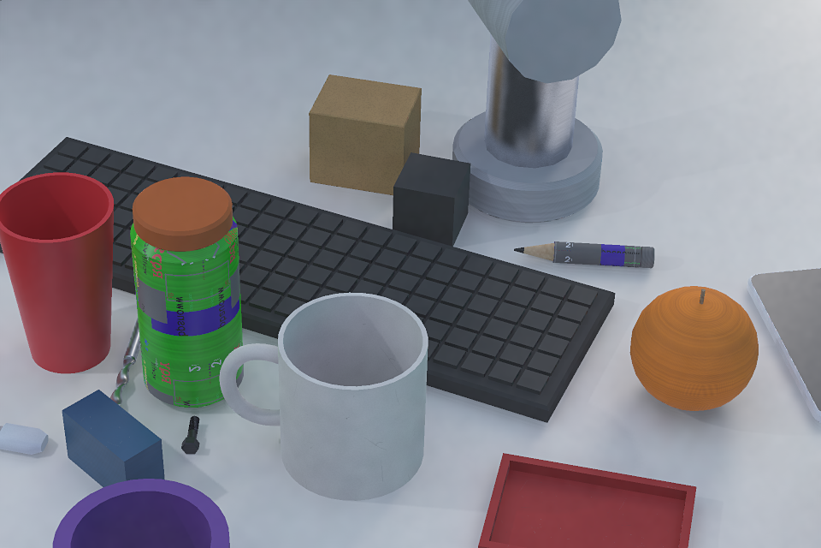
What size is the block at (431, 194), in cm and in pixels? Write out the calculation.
Actual size ≈ 5.8 cm
Endpoints: (423, 237), (438, 158)
Size in the image = √((438 - 423)² + (237 - 158)²) = 80 px
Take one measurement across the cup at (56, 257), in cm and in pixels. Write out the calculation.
Actual size ≈ 12.9 cm
Endpoints: (56, 172), (56, 372)
Size in the image = 372 - 172 = 200 px
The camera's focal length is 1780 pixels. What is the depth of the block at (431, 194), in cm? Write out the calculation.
Depth = focal length × actual size / size in the image = 1780 × 5.8 / 80 = 129.1 cm
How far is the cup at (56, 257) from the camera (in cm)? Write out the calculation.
Depth = focal length × actual size / size in the image = 1780 × 12.9 / 200 = 114.8 cm
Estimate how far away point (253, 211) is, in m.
1.26
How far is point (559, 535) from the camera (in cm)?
103.9
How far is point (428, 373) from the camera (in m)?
1.13
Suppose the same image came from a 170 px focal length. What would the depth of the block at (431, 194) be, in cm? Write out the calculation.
Depth = focal length × actual size / size in the image = 170 × 5.8 / 80 = 12.3 cm
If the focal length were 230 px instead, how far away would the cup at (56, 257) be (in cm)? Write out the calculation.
Depth = focal length × actual size / size in the image = 230 × 12.9 / 200 = 14.8 cm
